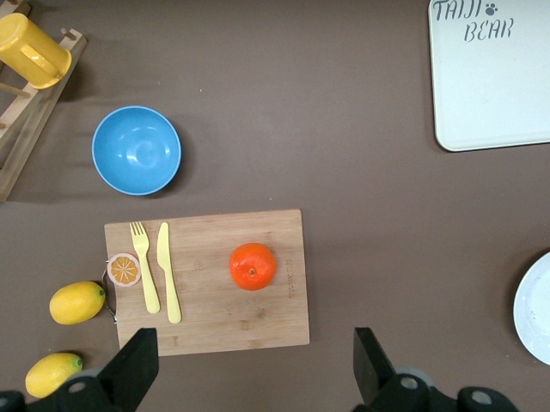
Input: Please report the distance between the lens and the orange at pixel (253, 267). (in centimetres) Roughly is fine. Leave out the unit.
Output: 51
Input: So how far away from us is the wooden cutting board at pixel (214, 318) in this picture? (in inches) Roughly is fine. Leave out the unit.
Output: 23
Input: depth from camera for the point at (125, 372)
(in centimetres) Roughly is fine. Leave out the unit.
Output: 12
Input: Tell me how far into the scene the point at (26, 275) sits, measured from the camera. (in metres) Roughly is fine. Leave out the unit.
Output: 0.57
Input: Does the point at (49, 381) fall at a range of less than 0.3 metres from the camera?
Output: no
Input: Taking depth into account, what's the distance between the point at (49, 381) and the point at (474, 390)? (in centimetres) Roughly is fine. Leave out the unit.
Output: 64
